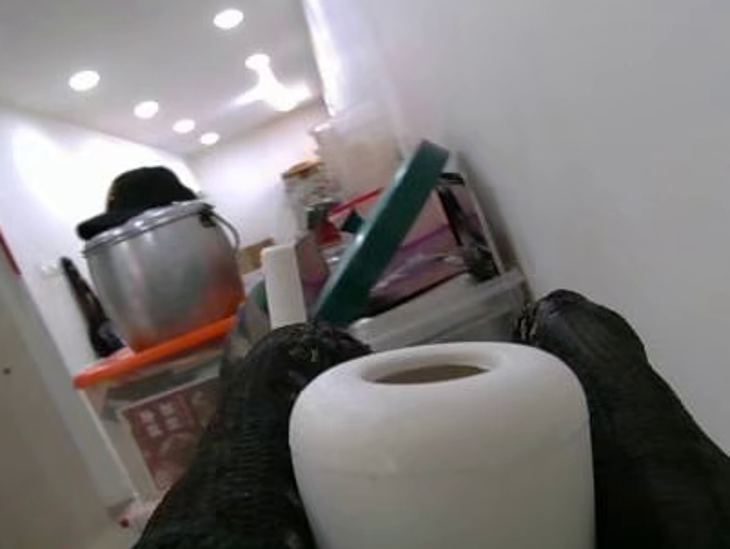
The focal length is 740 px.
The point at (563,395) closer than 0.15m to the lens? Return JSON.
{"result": true}
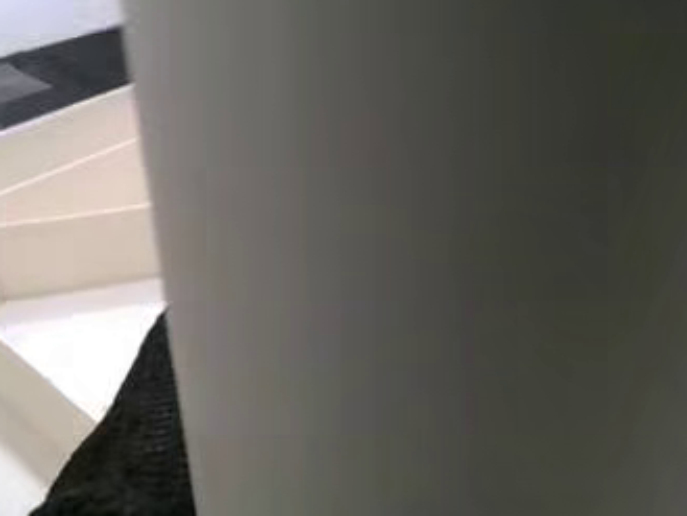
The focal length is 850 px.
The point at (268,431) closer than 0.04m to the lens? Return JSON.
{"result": false}
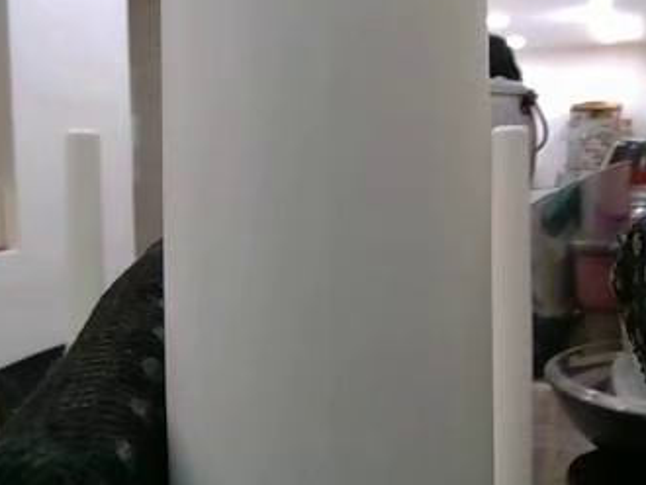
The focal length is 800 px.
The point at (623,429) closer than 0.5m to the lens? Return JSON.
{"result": false}
